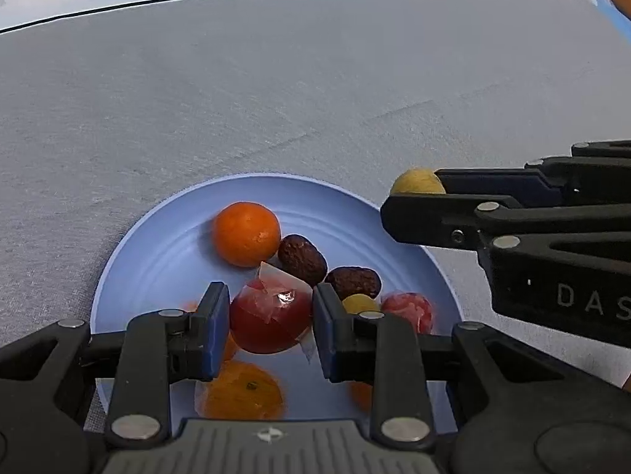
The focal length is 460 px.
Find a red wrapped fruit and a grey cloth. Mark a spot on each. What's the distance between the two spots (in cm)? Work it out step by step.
Red wrapped fruit: at (269, 317), depth: about 14.0 cm
Grey cloth: at (40, 141), depth: about 28.2 cm
Gap across the image: about 17.1 cm
Depth gap = 28.2 - 14.0 = 14.2 cm
Straight-line distance = sqrt(gap across the image^2 + depth gap^2) = sqrt(17.1^2 + 14.2^2) = 22.2 cm
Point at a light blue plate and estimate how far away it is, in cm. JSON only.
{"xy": [151, 262], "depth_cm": 23.7}
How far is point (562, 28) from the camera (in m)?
0.665
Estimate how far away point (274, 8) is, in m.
0.447
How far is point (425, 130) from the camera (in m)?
0.378
